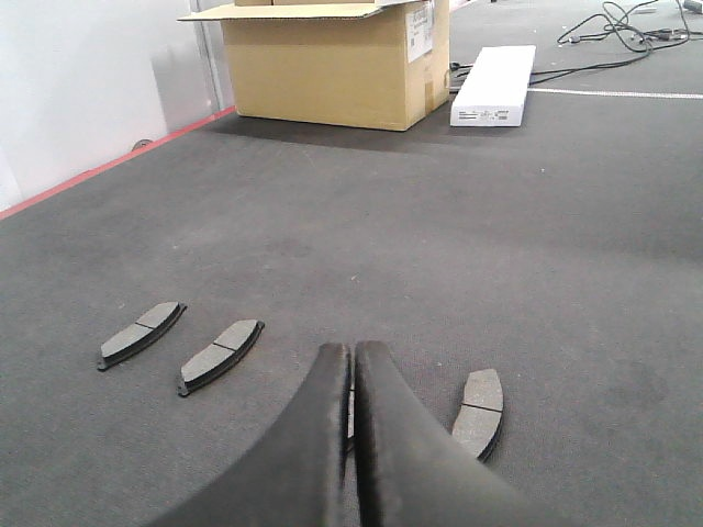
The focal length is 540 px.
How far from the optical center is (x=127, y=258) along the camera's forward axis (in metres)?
0.768

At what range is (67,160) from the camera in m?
1.080

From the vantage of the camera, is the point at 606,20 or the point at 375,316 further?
the point at 606,20

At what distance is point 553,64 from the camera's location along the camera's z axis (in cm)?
151.1

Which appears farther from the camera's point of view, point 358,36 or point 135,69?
point 135,69

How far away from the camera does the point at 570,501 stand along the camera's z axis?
15.36 inches

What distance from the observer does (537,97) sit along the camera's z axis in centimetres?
126.1

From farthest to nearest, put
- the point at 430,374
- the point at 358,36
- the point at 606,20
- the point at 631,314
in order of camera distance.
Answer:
the point at 606,20, the point at 358,36, the point at 631,314, the point at 430,374

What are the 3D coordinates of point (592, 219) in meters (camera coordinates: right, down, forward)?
(0.331, -0.038, 0.747)

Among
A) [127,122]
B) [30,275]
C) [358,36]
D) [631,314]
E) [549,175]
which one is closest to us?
[631,314]

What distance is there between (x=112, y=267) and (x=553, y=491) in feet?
1.997

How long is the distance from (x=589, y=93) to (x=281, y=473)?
53.31 inches

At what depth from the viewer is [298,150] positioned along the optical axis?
109.4 cm

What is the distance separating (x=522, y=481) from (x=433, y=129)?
0.843 meters

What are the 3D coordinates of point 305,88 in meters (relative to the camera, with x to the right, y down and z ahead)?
(-0.098, -0.351, 1.207)

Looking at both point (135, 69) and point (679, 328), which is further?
point (135, 69)

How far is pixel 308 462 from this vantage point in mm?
77

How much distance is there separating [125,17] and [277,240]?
0.721m

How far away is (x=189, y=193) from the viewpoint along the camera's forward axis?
0.954m

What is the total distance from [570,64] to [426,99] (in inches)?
21.88

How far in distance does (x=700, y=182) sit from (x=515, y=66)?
63.0cm

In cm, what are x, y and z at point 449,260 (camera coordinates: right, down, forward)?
(12.5, 1.8, 68.4)

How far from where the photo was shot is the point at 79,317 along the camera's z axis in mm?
650
